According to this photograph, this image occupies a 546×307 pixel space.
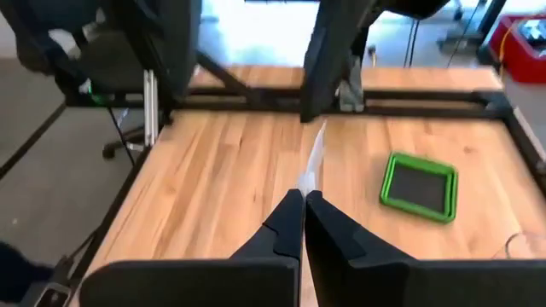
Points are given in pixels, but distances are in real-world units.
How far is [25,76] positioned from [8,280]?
7.111 ft

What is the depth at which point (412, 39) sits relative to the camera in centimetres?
218.2

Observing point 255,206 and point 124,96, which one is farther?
point 124,96

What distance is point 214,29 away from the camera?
8.172ft

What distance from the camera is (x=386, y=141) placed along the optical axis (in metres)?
0.549

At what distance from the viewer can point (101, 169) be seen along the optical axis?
1.522m

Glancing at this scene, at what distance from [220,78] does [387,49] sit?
6.359ft

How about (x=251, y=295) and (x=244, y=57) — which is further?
(x=244, y=57)

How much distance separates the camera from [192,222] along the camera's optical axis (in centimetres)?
46.8

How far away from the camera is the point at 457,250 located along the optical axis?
0.408m

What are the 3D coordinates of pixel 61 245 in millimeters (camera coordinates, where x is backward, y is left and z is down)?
(-1251, 994, 416)

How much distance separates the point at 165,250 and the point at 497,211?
1.774 ft

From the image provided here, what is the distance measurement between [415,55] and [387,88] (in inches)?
68.59

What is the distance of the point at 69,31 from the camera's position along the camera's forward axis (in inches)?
45.66

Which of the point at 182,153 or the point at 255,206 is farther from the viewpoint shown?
the point at 182,153

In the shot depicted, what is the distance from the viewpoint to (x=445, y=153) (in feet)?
1.714

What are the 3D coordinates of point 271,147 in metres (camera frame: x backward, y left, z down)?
(-0.563, 0.013, -0.015)
